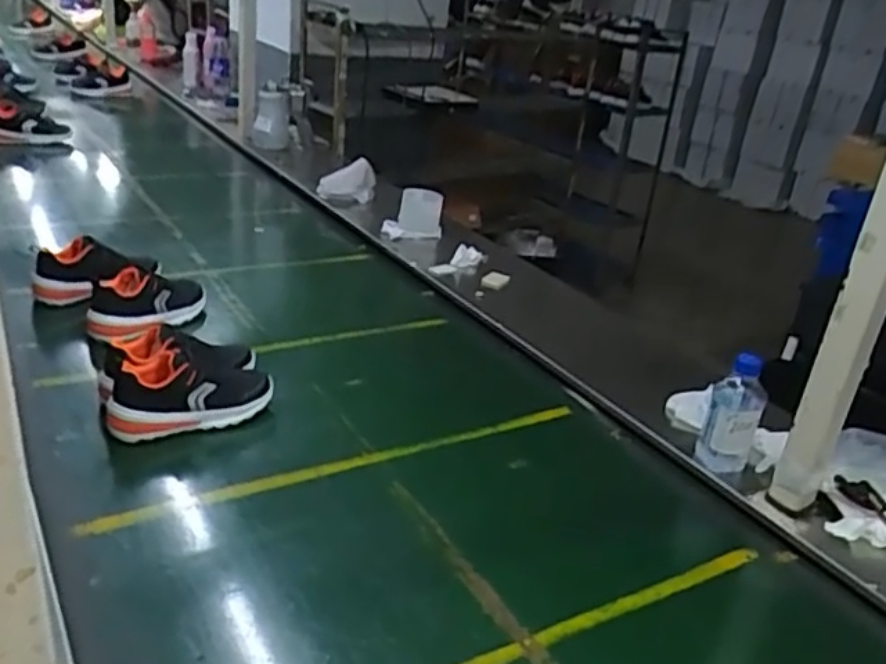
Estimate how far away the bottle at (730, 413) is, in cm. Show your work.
Edge pixels: (753, 354), (714, 472)
Real size ≈ 16.9 cm
Size in the image = √((753 - 714)² + (472 - 354)²) = 124 px
Focal length ≈ 780 px
Depth = focal length × real size / size in the image = 780 × 16.9 / 124 = 106.3 cm
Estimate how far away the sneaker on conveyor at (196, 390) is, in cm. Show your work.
Edge pixels: (102, 407), (272, 378)
Real size ≈ 24.3 cm
Size in the image = √((272 - 102)² + (407 - 378)²) = 172 px
Depth = focal length × real size / size in the image = 780 × 24.3 / 172 = 110.2 cm
